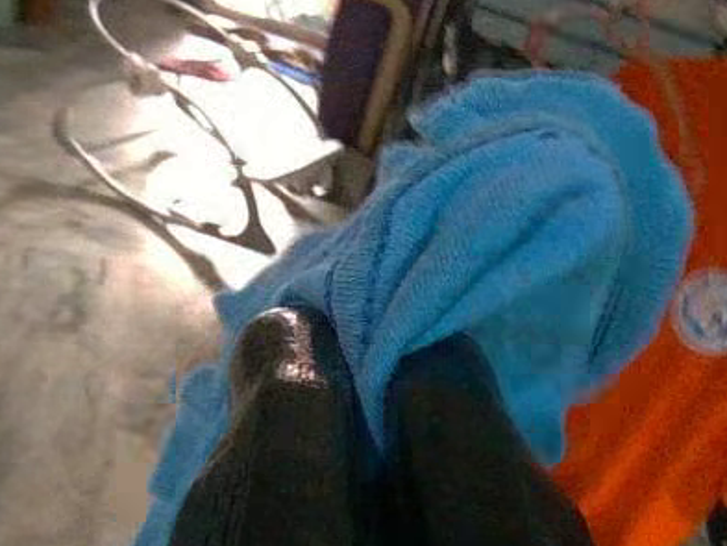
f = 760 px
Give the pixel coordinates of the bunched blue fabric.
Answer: (535,223)
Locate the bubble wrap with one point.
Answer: Not in this picture.
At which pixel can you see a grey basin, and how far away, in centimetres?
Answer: No grey basin in view.
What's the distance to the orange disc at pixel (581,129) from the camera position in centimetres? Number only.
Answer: Orange disc not found.
